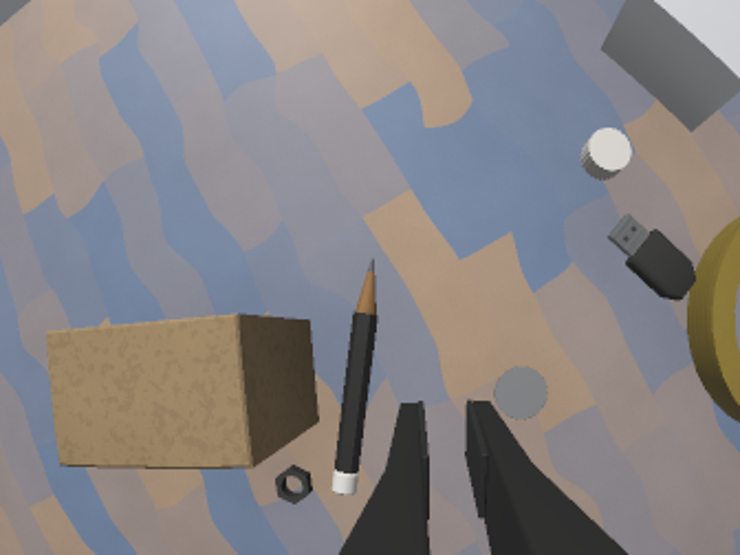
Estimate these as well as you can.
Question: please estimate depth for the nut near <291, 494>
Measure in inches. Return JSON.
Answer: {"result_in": 8.5}

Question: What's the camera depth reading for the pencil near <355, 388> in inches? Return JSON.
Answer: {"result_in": 8.3}

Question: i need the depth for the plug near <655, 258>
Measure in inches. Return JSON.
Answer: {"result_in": 7.9}

